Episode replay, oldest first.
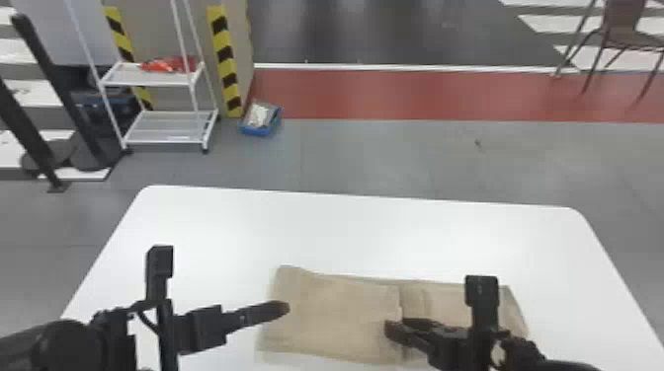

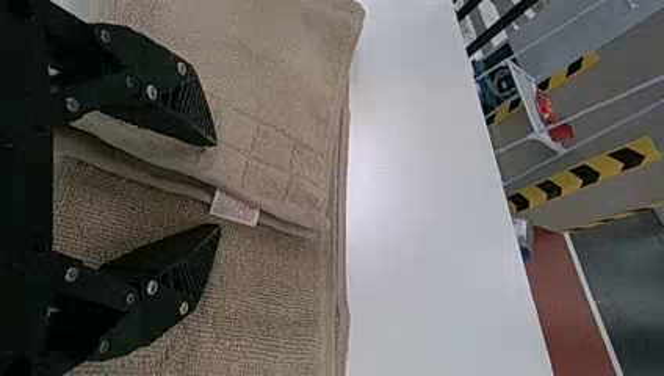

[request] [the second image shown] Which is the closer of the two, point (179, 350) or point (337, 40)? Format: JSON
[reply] {"value": "point (179, 350)"}
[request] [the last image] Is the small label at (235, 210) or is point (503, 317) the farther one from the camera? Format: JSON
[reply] {"value": "point (503, 317)"}
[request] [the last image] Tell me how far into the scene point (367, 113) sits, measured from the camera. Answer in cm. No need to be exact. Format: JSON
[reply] {"value_cm": 35}
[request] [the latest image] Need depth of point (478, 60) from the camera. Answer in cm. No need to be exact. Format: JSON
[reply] {"value_cm": 275}
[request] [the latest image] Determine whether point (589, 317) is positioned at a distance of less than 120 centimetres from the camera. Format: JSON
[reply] {"value": false}
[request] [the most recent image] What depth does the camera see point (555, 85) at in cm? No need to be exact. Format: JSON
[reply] {"value_cm": 207}
